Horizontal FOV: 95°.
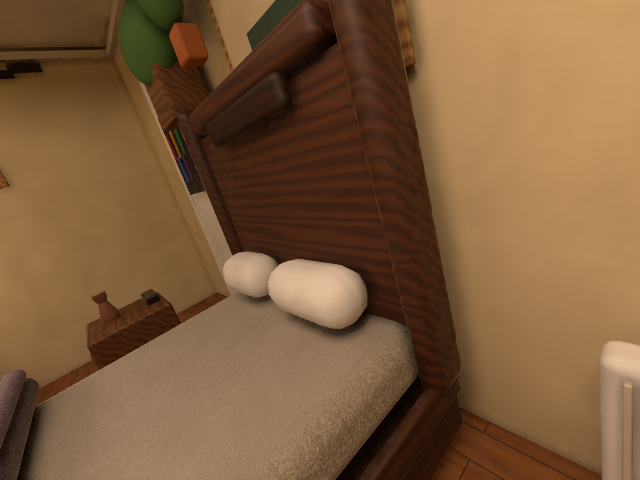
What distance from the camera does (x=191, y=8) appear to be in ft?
5.132

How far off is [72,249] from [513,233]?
342.0 centimetres

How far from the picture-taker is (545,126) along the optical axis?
2.285 feet

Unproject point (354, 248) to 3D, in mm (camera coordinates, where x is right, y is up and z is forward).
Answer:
(124, -30, 1042)

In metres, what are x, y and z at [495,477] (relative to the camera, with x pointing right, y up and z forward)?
(0.614, -0.831, 1.019)

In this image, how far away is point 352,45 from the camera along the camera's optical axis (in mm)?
672

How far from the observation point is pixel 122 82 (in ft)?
9.539

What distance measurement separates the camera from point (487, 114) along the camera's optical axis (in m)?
0.773

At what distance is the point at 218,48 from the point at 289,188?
96.1cm

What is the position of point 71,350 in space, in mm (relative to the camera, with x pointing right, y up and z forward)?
(-2331, -1036, 2731)

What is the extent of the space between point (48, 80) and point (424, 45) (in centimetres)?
332.1

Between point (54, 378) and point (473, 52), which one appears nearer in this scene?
point (473, 52)

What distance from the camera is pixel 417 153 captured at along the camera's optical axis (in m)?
0.792

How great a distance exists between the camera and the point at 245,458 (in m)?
0.695

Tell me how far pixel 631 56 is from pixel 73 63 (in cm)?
377.1

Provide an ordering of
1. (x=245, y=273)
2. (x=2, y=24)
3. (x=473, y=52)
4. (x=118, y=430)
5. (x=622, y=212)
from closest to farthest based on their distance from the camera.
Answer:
(x=622, y=212) < (x=473, y=52) < (x=118, y=430) < (x=245, y=273) < (x=2, y=24)

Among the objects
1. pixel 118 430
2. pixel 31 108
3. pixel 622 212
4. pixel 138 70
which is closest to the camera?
pixel 622 212

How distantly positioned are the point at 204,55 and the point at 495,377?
1.897 metres

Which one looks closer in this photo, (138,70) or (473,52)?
(473,52)

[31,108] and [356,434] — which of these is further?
[31,108]

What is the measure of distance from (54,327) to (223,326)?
237.9cm

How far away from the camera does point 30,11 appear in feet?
6.899

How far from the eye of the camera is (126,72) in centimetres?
275.9
